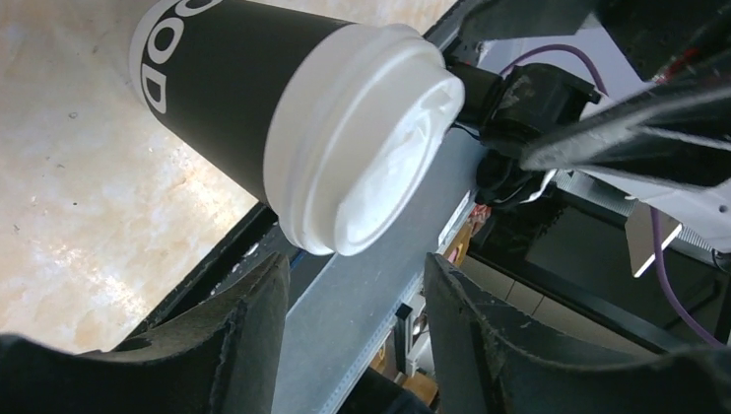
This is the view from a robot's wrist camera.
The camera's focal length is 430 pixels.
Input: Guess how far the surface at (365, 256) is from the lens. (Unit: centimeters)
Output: 53.8 cm
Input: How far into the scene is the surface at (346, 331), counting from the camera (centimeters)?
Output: 60.7 cm
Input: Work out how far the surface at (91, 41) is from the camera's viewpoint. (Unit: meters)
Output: 0.165 m
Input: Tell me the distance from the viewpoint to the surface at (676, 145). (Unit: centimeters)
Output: 16.5 cm
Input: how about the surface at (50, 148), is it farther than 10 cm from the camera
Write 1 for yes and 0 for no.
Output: 1
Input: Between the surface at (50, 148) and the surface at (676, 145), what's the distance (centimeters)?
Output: 24.8 cm
